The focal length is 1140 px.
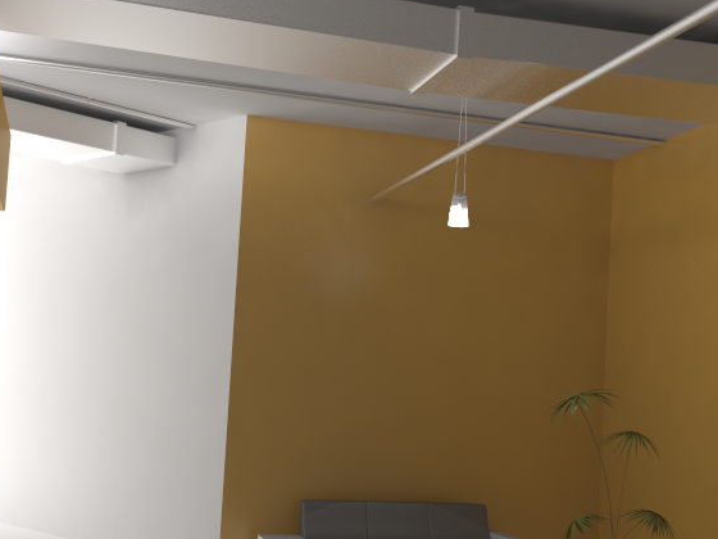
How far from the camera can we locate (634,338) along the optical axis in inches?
457

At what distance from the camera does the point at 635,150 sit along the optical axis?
39.1 feet

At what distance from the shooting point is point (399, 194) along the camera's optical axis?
11756 mm

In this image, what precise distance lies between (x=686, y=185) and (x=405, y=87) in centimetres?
389

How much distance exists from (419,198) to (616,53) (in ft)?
14.4

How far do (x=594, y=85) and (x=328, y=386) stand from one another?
15.4 ft

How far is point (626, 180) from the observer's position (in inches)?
476

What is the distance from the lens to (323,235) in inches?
454

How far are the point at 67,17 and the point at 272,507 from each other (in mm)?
5617

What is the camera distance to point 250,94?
34.8 feet

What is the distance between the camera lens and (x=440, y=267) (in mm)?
11798

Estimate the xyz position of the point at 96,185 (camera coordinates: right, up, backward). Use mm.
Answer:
(-3008, 960, -13294)

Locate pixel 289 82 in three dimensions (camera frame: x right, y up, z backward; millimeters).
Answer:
(-611, 1641, -10139)

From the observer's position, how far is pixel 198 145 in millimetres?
11965

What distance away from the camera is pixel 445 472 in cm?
1162

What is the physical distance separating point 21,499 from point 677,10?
977 cm

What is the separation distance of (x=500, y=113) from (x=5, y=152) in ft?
14.6

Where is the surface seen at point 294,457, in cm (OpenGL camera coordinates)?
(-64, -186, -1124)

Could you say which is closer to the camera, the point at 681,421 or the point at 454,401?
the point at 681,421

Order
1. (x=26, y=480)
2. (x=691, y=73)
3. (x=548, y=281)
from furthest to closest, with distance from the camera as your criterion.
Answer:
(x=26, y=480) > (x=548, y=281) > (x=691, y=73)

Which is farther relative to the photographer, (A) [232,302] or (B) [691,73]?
(A) [232,302]

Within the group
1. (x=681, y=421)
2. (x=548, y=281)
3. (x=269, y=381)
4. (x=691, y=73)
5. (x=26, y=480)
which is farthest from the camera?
(x=26, y=480)

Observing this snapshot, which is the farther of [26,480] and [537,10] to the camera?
[26,480]
